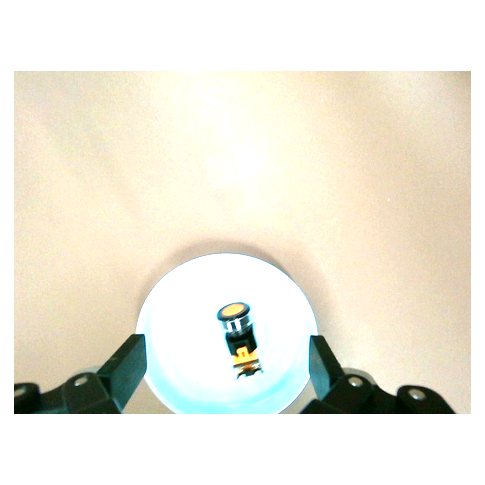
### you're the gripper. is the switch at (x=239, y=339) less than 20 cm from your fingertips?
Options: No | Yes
Yes

